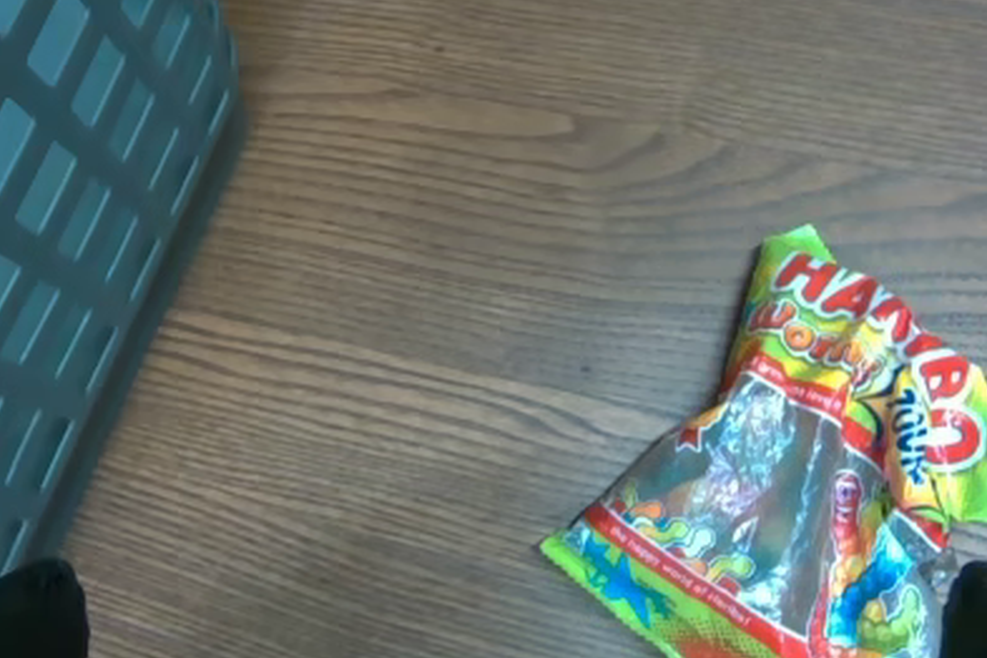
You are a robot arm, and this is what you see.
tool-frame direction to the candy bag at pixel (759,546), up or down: Down
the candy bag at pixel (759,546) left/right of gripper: Right
